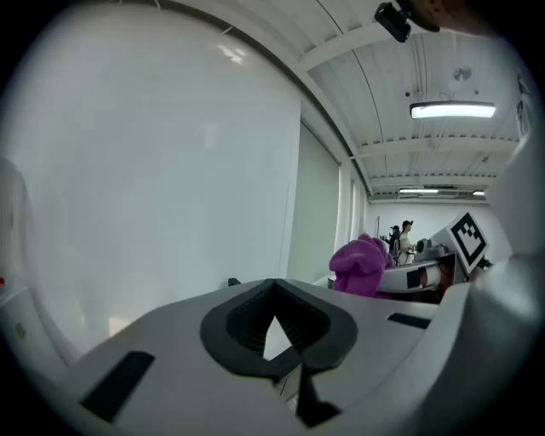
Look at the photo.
Comparing pixel x=157, y=195 and pixel x=355, y=214, the more distant object is pixel x=355, y=214.
Of pixel x=390, y=214 and pixel x=175, y=169, the one in front from the camera's view is pixel x=175, y=169.
Pixel x=224, y=120 sits 23 in from the camera.
Measured in 3D, the distance from pixel x=224, y=120 to pixel x=355, y=214 is 130 in.
The actual distance between pixel x=175, y=169 and pixel x=312, y=179 is close to 61 in.
